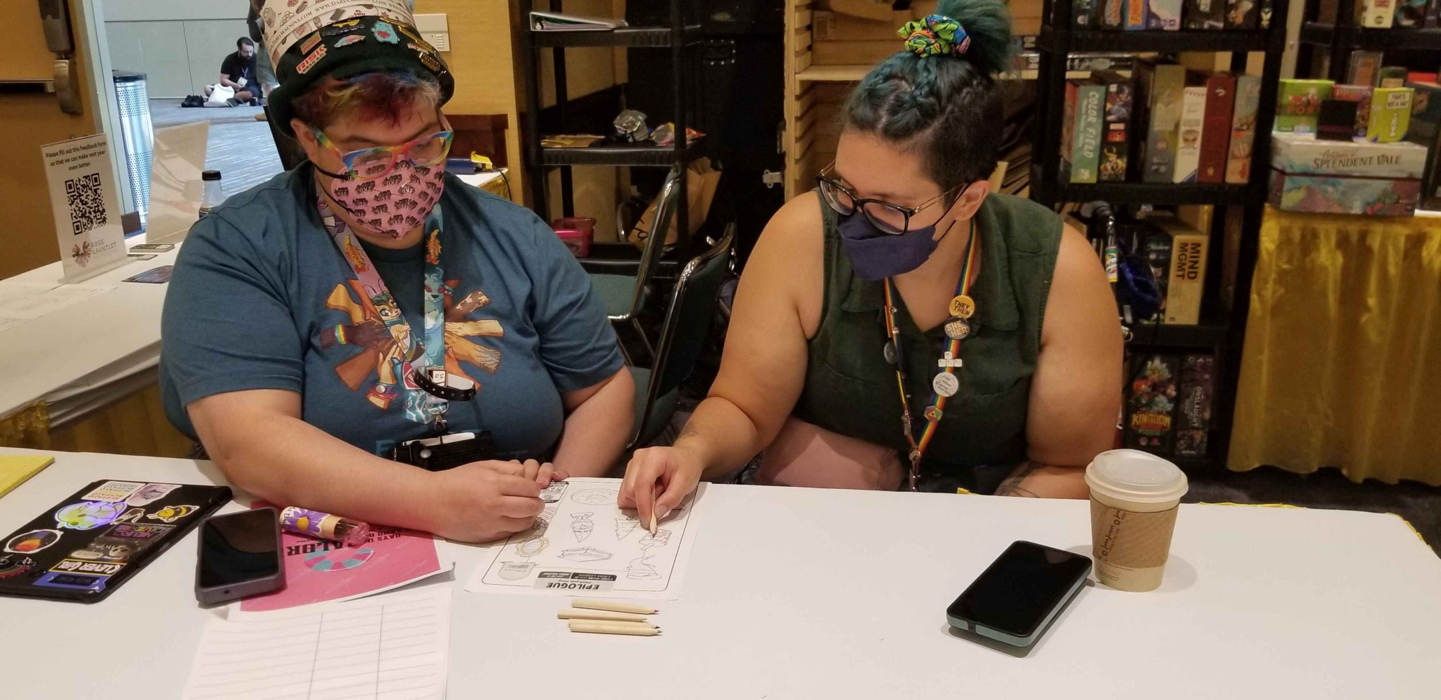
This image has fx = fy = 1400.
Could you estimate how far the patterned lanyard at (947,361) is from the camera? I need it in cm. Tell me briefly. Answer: The depth of the patterned lanyard at (947,361) is 165.7 cm.
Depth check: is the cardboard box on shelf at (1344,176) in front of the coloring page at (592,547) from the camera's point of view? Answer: no
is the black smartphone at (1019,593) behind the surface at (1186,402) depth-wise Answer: no
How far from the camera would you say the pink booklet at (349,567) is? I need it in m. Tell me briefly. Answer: The pink booklet at (349,567) lies at roughly 1.373 m from the camera.
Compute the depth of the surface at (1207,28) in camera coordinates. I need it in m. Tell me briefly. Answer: From the viewpoint of this photo, the surface at (1207,28) is 2.506 m away.
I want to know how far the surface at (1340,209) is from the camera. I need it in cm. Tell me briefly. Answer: The range from the camera to the surface at (1340,209) is 256.9 cm.
